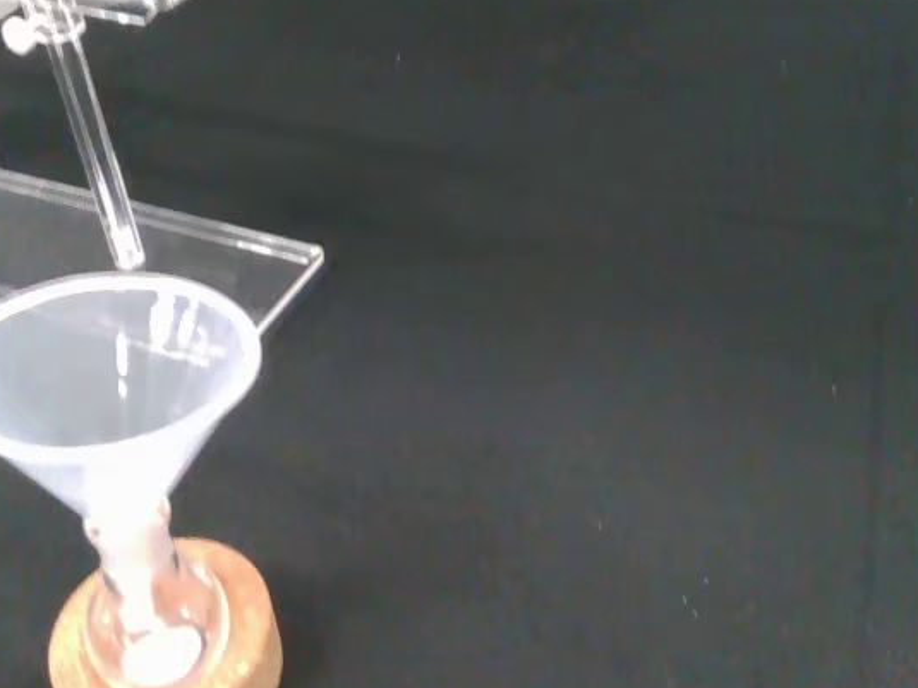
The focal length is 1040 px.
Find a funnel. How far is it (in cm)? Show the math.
Position in the image: (95, 380)
Edge pixels: (59, 279), (222, 665)
Span in pixels = √((222 - 59)² + (665 - 279)²) = 419 px
Real span ≈ 14.4 cm
Depth = focal length · real span / span in pixels = 1040 · 14.4 / 419 = 35.7 cm
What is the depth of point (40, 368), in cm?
32.7
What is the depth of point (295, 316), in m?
0.56
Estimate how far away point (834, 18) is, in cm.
79.6
